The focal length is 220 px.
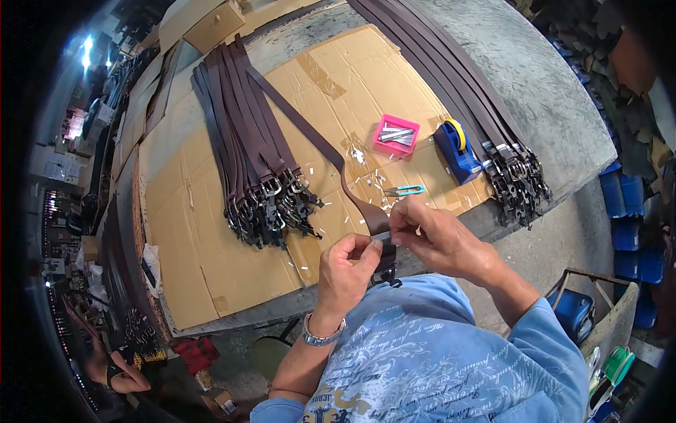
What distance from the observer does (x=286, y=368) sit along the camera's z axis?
0.927 ft

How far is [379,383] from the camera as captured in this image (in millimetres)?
196

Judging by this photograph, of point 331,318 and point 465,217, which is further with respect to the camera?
point 465,217

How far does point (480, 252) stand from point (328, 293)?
195 mm

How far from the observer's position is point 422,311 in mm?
320

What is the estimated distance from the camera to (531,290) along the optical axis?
244mm

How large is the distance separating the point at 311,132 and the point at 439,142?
36.4 centimetres

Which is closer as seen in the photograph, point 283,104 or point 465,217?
point 465,217

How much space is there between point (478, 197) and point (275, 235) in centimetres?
56.6

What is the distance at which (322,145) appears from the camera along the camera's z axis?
0.584 m

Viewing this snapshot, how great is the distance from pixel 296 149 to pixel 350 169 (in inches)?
6.95

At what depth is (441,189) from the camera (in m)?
0.529

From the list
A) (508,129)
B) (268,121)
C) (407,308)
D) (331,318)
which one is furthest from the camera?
(268,121)

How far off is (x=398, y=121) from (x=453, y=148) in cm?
16.5

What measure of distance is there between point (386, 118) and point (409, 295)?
44.8 centimetres

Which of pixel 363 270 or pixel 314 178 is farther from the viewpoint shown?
pixel 314 178

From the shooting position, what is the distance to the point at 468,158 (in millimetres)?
461

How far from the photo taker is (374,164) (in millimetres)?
558

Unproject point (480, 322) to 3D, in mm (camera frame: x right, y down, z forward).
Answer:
(824, 700, 1155)

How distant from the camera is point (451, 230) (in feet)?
0.750

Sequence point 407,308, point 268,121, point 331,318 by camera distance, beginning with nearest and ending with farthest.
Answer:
point 331,318
point 407,308
point 268,121

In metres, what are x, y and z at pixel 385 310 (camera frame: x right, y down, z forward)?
(0.048, 0.156, 0.340)

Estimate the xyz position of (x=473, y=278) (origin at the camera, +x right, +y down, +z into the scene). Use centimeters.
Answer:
(14.0, 7.2, 22.7)
